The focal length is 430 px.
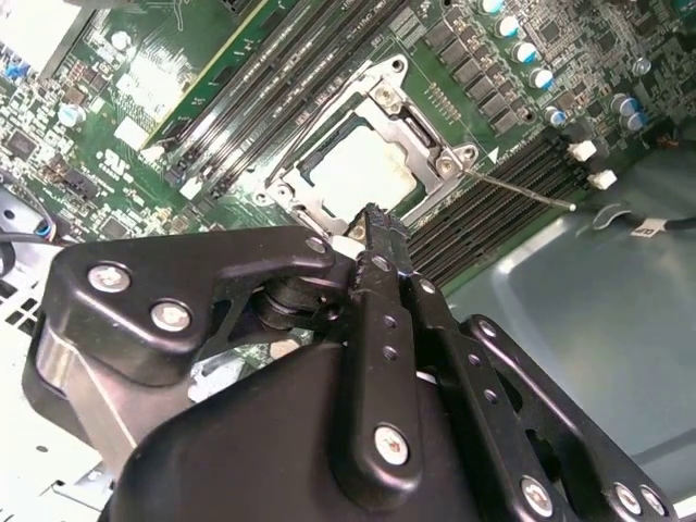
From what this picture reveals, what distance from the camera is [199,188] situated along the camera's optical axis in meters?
0.209

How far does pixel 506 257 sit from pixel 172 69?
0.198m

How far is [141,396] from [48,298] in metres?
0.021

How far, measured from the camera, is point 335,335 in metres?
0.098

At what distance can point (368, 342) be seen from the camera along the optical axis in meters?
0.082

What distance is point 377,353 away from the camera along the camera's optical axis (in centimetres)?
8.0

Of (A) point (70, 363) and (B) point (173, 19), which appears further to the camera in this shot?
(B) point (173, 19)

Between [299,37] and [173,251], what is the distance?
0.143 meters

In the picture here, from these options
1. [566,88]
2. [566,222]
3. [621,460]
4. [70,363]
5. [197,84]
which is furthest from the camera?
[566,222]

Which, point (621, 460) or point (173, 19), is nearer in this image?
point (621, 460)

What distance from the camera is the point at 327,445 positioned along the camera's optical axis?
66mm

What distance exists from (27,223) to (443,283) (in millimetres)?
248

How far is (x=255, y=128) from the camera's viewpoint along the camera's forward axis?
20.8 centimetres

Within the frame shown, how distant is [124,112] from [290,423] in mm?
197

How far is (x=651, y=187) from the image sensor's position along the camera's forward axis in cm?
20.4

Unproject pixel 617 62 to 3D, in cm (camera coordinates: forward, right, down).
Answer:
(19.6, 12.4, -9.0)

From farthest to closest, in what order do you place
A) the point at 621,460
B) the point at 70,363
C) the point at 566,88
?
1. the point at 566,88
2. the point at 621,460
3. the point at 70,363

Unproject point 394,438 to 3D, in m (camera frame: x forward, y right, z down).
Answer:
(0.064, 0.007, 0.027)

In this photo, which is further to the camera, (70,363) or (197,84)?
(197,84)

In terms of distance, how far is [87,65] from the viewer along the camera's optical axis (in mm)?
196

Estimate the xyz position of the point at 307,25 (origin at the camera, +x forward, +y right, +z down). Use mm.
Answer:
(186, -17, -101)

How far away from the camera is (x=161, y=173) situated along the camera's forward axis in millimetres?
222

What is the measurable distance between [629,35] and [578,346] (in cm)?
14.0
